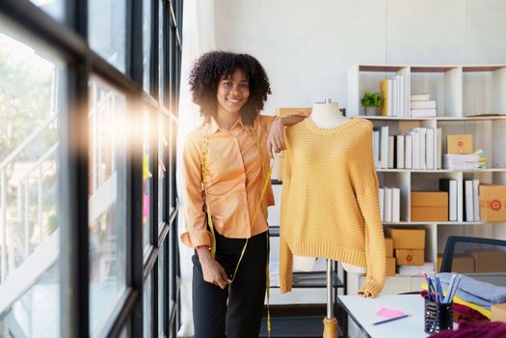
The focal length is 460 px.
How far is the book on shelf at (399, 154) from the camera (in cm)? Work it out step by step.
Edge pixels: (400, 135), (400, 168)
Real span ~ 29.3 cm
Span in the image = 168 - 135 = 33 px
Depth = focal length * real span / span in the image = 460 * 29.3 / 33 = 408.4 cm
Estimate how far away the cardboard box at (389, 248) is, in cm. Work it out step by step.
Edge pixels: (388, 237), (390, 257)
Real span ~ 16.9 cm
Span in the image = sqrt((390 - 388)**2 + (257 - 237)**2) = 20 px
Depth = focal length * real span / span in the image = 460 * 16.9 / 20 = 388.7 cm
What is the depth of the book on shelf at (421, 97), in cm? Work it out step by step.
Edge pixels: (410, 97), (430, 96)
Real span ~ 17.4 cm
Span in the image = sqrt((430 - 410)**2 + (97 - 96)**2) = 20 px
Depth = focal length * real span / span in the image = 460 * 17.4 / 20 = 400.2 cm
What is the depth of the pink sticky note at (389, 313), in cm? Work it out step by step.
Edge pixels: (378, 310), (404, 316)
Real span ~ 9.6 cm
Span in the image = sqrt((404 - 378)**2 + (316 - 310)**2) = 27 px
Depth = focal length * real span / span in the image = 460 * 9.6 / 27 = 163.6 cm
